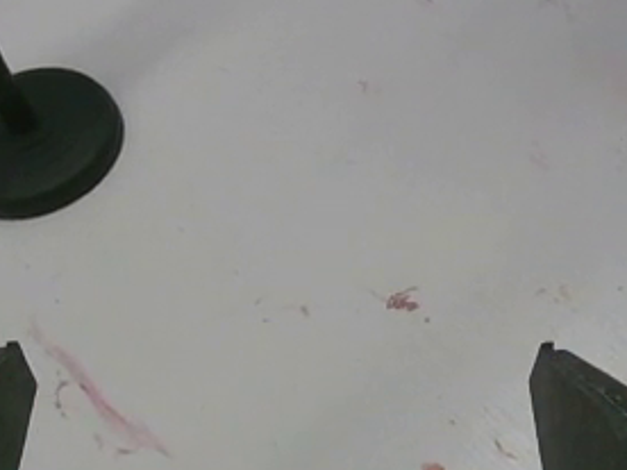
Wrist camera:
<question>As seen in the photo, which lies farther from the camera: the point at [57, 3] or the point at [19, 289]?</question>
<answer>The point at [57, 3] is farther.</answer>
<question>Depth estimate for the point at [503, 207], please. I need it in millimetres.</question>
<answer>I'd estimate 478 millimetres.</answer>
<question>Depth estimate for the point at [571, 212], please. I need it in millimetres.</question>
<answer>472 millimetres, roughly.</answer>
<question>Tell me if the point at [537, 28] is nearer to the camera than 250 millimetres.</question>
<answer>Nope</answer>
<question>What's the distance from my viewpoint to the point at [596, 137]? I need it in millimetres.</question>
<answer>It's about 498 millimetres away.</answer>
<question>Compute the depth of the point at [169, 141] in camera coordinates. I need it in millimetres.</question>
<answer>Its depth is about 534 millimetres.</answer>
